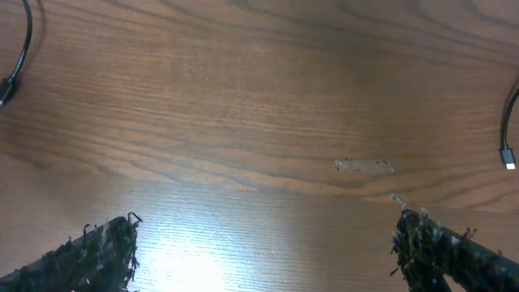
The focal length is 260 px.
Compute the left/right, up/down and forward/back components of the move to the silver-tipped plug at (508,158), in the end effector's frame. 13.2 in right, then 3.6 in down, then 9.5 in forward
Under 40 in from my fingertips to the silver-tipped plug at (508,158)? yes
